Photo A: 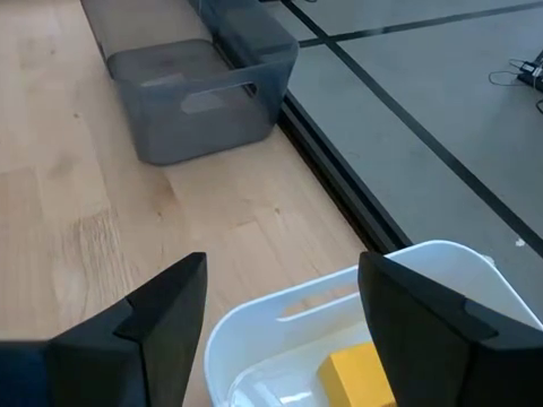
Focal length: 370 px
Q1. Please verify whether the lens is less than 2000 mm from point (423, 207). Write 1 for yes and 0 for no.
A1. 1

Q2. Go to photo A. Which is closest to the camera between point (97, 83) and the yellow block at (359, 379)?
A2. The yellow block at (359, 379)

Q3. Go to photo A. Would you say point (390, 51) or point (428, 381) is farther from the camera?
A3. Point (390, 51)

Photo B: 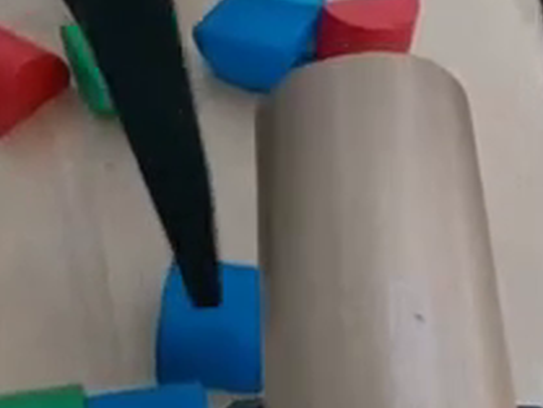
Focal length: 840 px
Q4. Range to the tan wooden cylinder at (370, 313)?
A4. 90 mm

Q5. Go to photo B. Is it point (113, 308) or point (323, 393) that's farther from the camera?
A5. Point (113, 308)

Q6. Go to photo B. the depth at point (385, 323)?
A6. 89 mm

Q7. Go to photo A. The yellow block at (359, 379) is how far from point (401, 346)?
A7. 113 mm

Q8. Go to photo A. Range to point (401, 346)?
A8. 83 mm

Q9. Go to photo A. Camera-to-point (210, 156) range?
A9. 308 mm

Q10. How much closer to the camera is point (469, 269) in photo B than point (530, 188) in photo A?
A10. 1489 mm

